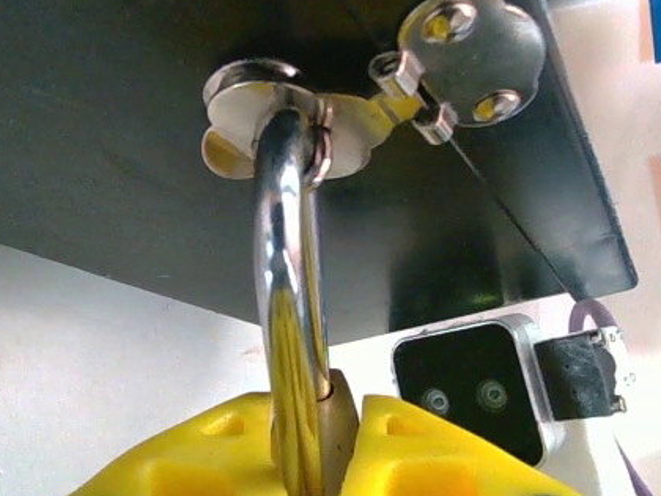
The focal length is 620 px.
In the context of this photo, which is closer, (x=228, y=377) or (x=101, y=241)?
(x=101, y=241)

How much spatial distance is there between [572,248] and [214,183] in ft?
0.271

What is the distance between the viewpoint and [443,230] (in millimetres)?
127

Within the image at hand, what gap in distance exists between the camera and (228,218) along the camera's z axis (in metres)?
0.121

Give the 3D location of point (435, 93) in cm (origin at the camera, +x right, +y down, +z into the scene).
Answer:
(1.3, -2.0, 7.8)

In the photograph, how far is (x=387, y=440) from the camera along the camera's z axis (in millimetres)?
78

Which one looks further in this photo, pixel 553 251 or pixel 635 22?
pixel 635 22

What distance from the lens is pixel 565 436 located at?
7.06 inches

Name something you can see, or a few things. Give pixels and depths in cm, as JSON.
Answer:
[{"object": "hasp", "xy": [463, 60], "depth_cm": 7.3}, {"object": "box", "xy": [40, 0], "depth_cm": 6.6}, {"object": "padlock", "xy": [290, 266], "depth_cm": 6.9}]

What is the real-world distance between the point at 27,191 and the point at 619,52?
77.3 cm

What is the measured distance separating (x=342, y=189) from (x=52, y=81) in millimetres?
50

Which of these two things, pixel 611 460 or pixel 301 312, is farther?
pixel 611 460

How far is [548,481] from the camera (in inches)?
2.72

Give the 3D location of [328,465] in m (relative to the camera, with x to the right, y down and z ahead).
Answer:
(0.000, 0.025, 0.074)

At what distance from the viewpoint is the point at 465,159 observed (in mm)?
100

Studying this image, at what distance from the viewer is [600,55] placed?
2.430ft

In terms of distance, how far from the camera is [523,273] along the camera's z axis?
155 millimetres

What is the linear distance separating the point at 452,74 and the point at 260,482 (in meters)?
0.053
